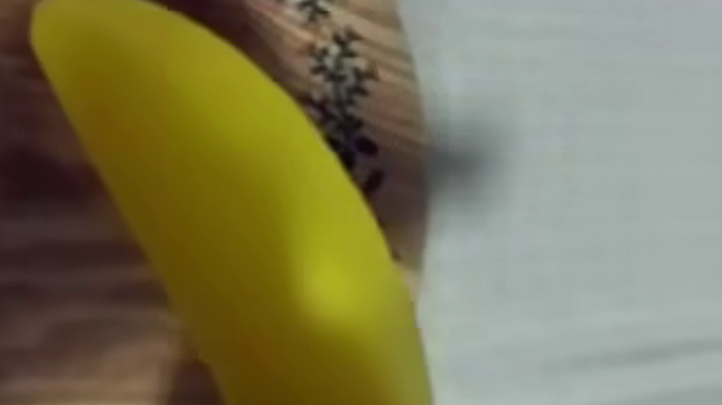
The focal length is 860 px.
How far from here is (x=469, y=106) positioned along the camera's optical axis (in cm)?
25.9

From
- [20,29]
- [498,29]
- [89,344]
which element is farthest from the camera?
[498,29]

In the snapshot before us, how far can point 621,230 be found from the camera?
289 millimetres

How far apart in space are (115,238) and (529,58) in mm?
136

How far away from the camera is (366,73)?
0.770ft

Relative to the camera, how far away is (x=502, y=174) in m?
0.267

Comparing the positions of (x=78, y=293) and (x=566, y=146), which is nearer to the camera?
(x=78, y=293)

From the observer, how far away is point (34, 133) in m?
0.214

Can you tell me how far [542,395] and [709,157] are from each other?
4.25 inches

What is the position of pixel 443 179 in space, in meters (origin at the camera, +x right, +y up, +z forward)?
(0.025, 0.007, 0.260)

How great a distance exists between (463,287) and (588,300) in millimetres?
51

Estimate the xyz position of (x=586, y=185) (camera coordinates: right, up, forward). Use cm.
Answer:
(7.5, 0.6, 28.0)

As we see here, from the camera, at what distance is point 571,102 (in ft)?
0.891

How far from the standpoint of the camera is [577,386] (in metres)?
0.296

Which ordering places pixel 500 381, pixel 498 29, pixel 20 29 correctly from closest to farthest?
pixel 20 29, pixel 498 29, pixel 500 381

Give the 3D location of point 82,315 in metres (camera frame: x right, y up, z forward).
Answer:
(-0.077, -0.030, 0.226)

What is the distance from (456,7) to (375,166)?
0.055 metres

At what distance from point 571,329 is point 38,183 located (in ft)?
0.595

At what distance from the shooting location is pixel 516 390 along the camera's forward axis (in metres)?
0.286

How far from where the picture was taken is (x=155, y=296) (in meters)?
0.233

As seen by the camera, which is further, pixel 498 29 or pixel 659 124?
pixel 659 124

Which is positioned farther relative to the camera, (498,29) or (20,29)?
(498,29)

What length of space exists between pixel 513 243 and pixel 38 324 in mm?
149
